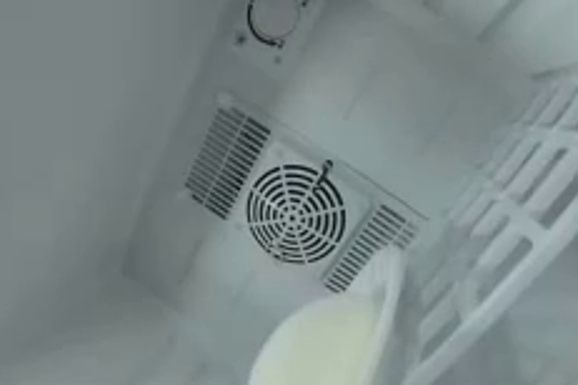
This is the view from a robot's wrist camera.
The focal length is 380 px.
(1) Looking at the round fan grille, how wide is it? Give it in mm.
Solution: It's about 78 mm across.
